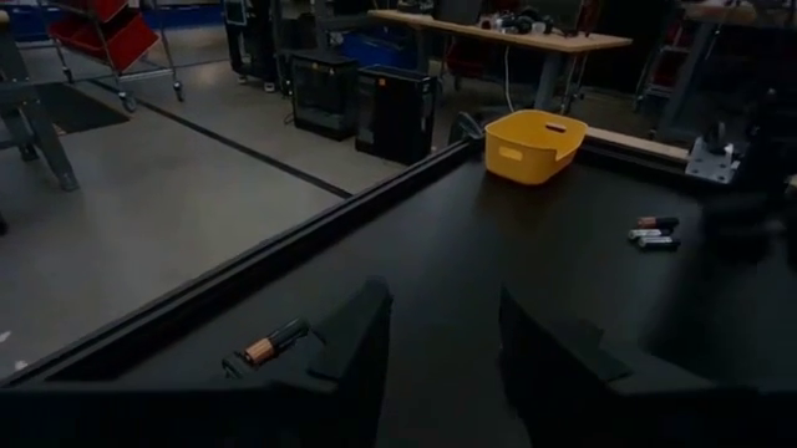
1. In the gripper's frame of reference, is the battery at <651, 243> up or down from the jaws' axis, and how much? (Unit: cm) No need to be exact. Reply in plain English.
In the tool frame, the vertical correction needed to align with the battery at <651, 243> is 11 centimetres down.
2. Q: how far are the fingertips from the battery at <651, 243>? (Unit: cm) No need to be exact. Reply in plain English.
The separation between the fingertips and the battery at <651, 243> measures 41 centimetres.
